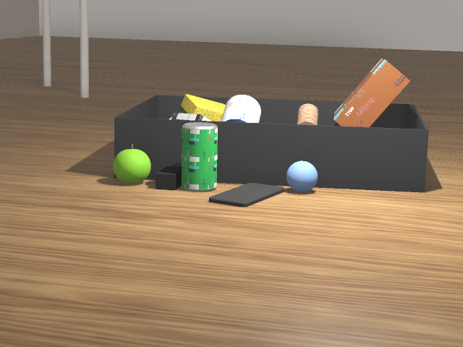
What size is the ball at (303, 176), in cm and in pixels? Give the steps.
True size: about 5.6 cm
Opposite edges: (286, 176), (317, 176)
Size in pixels = 317 - 286 = 31 px
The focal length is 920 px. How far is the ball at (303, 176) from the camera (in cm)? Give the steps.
Depth = focal length * true size / size in pixels = 920 * 5.6 / 31 = 166.2 cm
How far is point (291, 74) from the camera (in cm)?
412.6
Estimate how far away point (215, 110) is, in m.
1.944
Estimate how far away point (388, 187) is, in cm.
175.2
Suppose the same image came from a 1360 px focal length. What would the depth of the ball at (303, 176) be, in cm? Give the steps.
Depth = focal length * true size / size in pixels = 1360 * 5.6 / 31 = 245.7 cm
